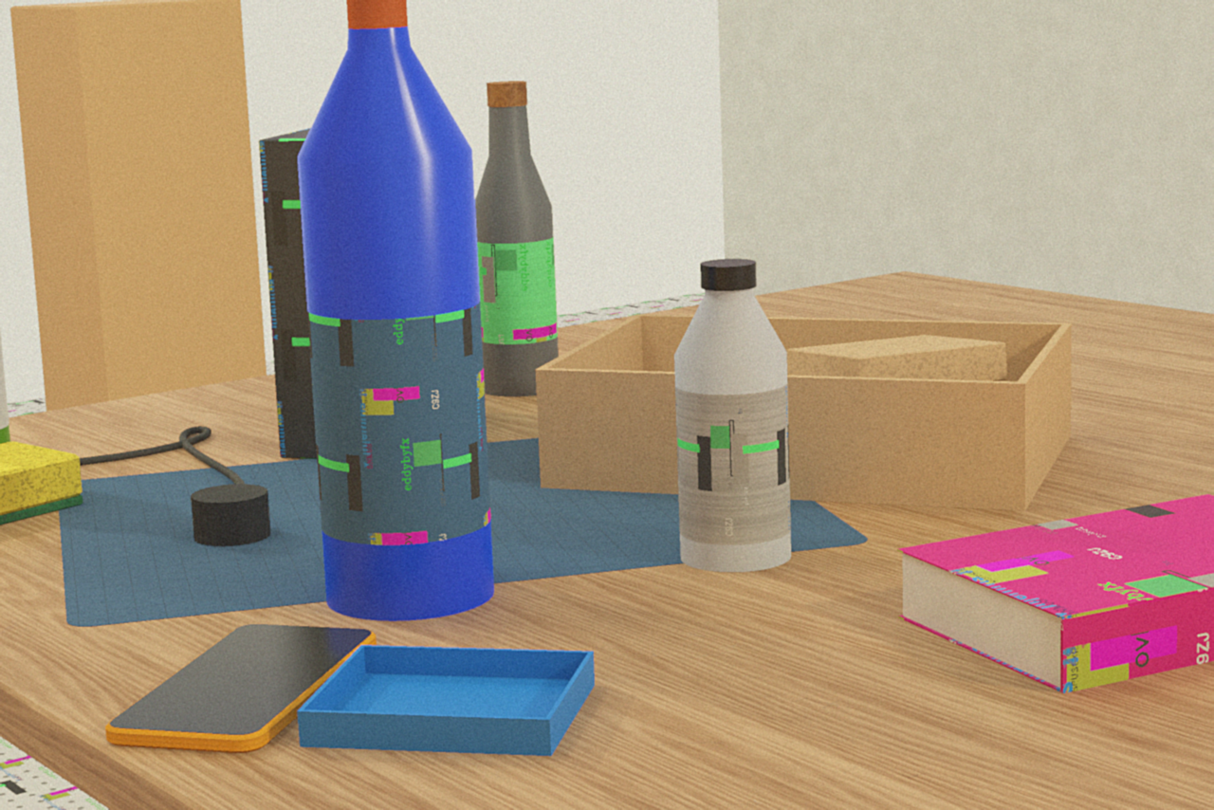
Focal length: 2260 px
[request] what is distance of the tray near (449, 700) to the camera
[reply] 102 cm
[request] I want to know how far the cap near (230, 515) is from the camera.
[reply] 130 cm
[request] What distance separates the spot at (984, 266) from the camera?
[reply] 594 cm
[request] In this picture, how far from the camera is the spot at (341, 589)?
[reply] 116 cm
